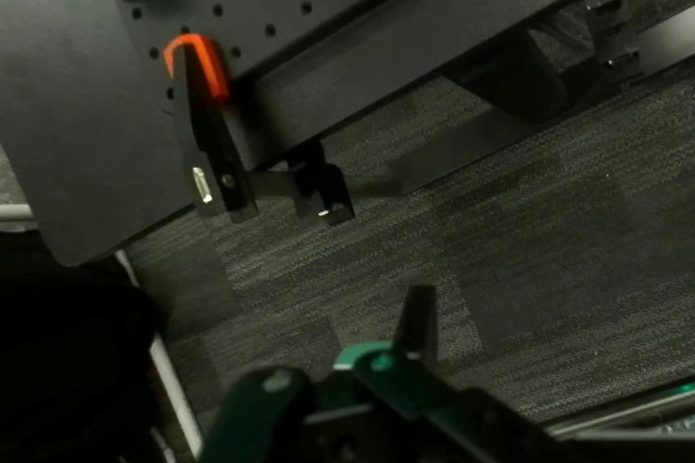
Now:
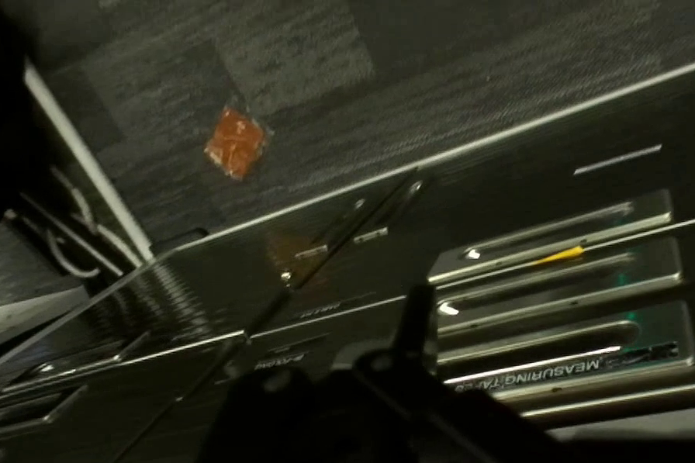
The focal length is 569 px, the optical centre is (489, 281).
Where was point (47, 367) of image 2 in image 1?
out of view
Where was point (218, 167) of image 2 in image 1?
hidden
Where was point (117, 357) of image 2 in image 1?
out of view
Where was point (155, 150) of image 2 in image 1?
hidden
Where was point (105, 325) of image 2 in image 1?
out of view
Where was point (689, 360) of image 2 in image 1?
out of view
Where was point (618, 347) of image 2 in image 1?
out of view
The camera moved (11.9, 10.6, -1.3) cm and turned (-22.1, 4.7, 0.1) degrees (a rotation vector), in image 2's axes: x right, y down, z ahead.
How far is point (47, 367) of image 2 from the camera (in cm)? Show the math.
In image 1: out of view, so can't triangulate
Depth by eye ~ 74.4 cm
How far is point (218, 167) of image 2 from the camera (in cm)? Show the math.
In image 1: hidden, so can't triangulate
Depth by eye ~ 135.5 cm
